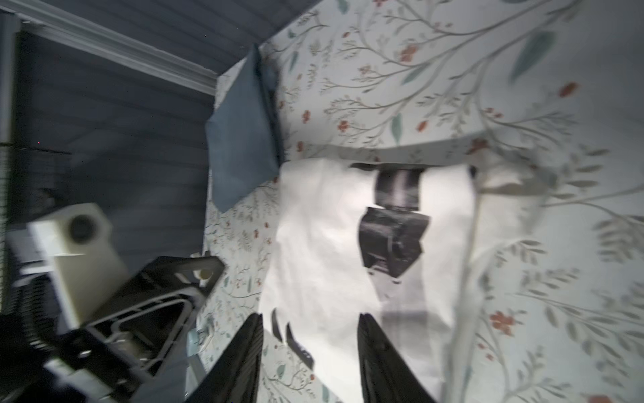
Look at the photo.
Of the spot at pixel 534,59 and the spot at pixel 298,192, the spot at pixel 298,192 is higher.
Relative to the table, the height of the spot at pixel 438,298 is 1.1 inches.
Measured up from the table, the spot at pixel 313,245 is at 1.0 inches.
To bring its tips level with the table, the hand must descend 5.4 inches.
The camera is 8.0 inches above the table.
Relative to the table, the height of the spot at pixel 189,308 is 6.1 inches.
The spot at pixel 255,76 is 1.5 inches above the table.
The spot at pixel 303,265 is 1.1 inches above the table.
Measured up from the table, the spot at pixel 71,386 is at 8.5 inches.
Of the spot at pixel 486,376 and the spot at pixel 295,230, the spot at pixel 295,230 is higher.
